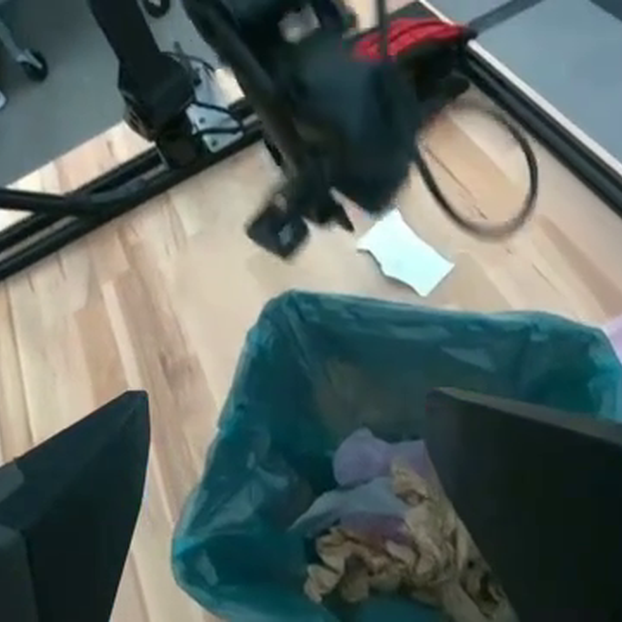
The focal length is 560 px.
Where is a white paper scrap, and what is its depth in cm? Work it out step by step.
Pixel: (413, 265)
Edges: (385, 275), (420, 239)
Size in pixels = √((420 - 385)² + (275 - 239)²) = 50 px
True size ≈ 5.7 cm
Depth = focal length × true size / size in pixels = 560 × 5.7 / 50 = 63.8 cm
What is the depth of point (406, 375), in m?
0.374
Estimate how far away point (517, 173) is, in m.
0.619
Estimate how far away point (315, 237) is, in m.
0.665
